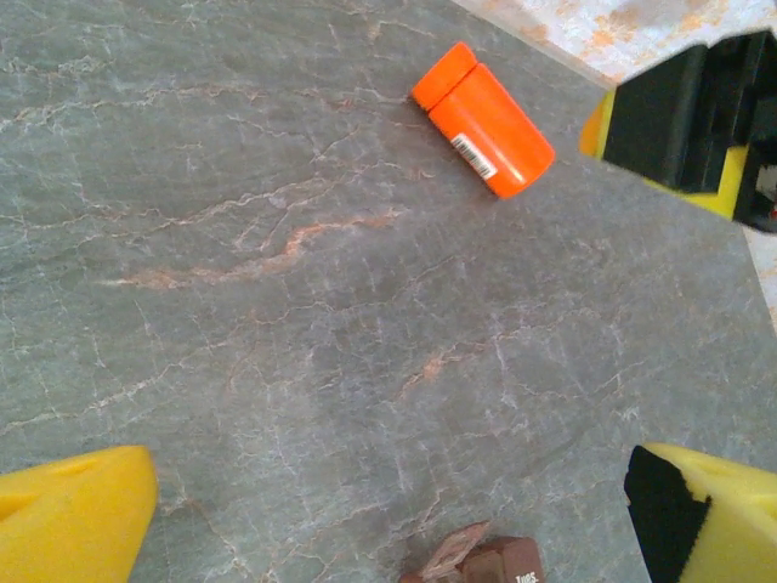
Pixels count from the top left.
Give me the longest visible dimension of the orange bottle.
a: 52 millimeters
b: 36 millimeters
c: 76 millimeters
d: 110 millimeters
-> d
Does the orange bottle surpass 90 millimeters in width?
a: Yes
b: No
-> b
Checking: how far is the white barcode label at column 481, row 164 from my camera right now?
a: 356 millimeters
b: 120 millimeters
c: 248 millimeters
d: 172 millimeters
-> a
